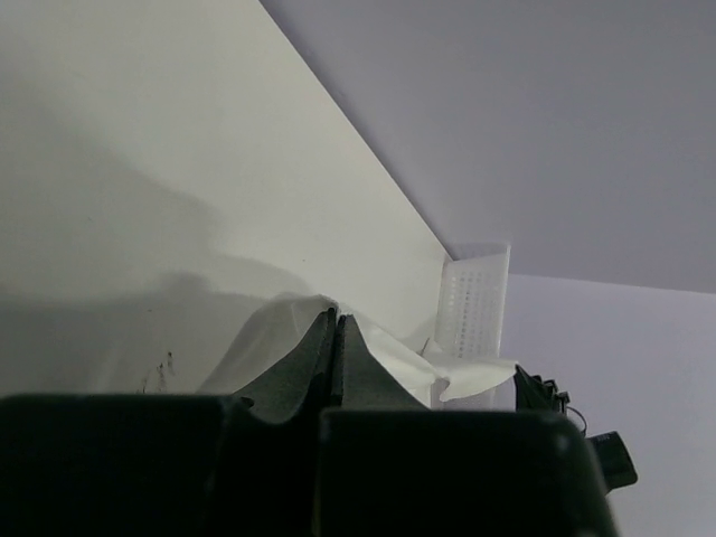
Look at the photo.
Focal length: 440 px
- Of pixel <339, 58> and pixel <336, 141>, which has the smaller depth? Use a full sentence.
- In this photo, of pixel <339, 58> and pixel <336, 141>, the one closer to the camera is pixel <339, 58>.
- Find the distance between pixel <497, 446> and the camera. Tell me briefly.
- In camera coordinates, pixel <497, 446> has a depth of 3.1 centimetres.
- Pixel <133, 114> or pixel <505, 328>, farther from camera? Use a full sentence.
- Of the two, pixel <133, 114> and pixel <505, 328>, the farther is pixel <505, 328>.
